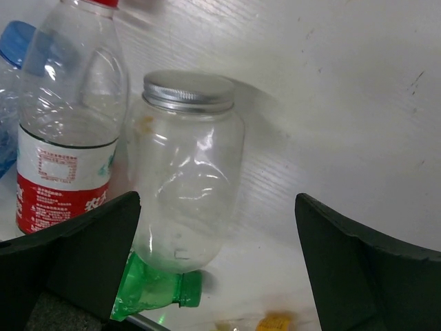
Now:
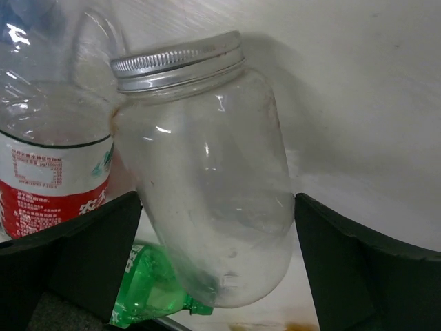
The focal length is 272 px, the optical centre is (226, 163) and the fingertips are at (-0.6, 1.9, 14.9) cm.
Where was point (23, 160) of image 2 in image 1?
[47, 158]
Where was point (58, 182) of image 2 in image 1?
[72, 178]
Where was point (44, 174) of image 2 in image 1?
[62, 170]
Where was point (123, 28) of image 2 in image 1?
[126, 63]
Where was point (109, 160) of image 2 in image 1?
[111, 164]
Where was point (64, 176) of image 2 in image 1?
[77, 173]
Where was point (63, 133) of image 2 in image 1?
[80, 137]
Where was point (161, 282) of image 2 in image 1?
[152, 280]
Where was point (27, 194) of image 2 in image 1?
[46, 189]
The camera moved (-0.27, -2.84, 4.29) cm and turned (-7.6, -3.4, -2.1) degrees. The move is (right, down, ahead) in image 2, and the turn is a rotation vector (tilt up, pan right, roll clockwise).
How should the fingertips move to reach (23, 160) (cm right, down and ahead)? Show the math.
In image 1: (47, 158)
Lens distortion: small
Without the rotation = (47, 158) rotated by (7.6, 3.4, 2.1) degrees = (68, 116)
Disparity in x = 68 - 23 = 45 px
Pixels from centre = 68 - 226 = -158 px
Depth = (focal length × move right - pixels from centre × move ahead) / disparity = (272 × (-0.27) - (-158) × 4.29) / 45 = (-73.44 - (-677.82)) / 45 = 604.38 / 45 = 13.4 cm
Right of the camera ≈ -10.2 cm
Down from the camera ≈ -0.2 cm
Offset = (right, down, depth) - fingertips = (-10.2, -0.2, 13.4) - (-0.6, 1.9, 14.9) = (-9.6, -2.1, -1.5) cm
Between the fingers? no
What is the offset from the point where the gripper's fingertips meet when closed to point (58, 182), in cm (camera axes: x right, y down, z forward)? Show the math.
In image 1: (72, 178)
Lens distortion: small
Without the rotation = (72, 178) rotated by (7.6, 3.4, 2.1) degrees = (92, 137)
Disparity in y = 137 - 182 = -45 px
Pixels from centre = 137 - 163 = -26 px
Depth = (focal length × move down - pixels from centre × move ahead) / disparity = (272 × (-2.84) - (-26) × 4.29) / (-45) = (-772.48 - (-111.54)) / (-45) = -660.94 / (-45) = 14.7 cm
Right of the camera = (x - centre x) × depth / focal length = (58 - 226) × 14.7 / 272 = -9.1 cm
Down from the camera = (y - centre y) × depth / focal length = (182 - 163) × 14.7 / 272 = 1.0 cm
Offset = (right, down, depth) - fingertips = (-9.1, 1.0, 14.7) - (-0.6, 1.9, 14.9) = (-8.5, -0.9, -0.2) cm
Between the fingers? no
